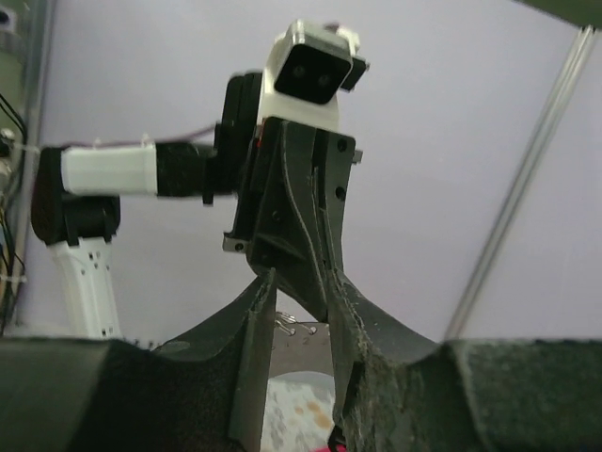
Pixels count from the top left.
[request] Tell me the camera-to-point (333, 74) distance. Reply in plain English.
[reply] 233 millimeters, roughly.
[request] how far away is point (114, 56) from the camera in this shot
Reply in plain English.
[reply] The camera is 657 millimeters from point (114, 56).
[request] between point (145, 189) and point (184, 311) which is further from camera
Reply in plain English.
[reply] Point (184, 311) is further.
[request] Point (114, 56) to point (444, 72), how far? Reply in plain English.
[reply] Just about 648 millimeters.
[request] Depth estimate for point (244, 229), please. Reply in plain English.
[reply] Approximately 254 millimeters.
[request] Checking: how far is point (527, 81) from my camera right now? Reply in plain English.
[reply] The camera is 807 millimeters from point (527, 81).
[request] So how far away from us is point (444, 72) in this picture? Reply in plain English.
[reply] The depth is 770 millimeters.
